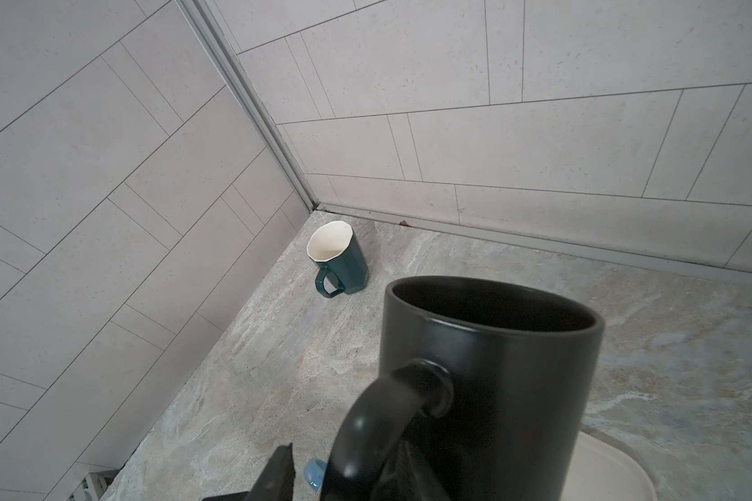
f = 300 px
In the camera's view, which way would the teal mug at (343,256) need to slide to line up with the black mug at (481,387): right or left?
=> Right.
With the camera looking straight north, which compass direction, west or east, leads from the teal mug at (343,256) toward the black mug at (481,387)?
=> East.
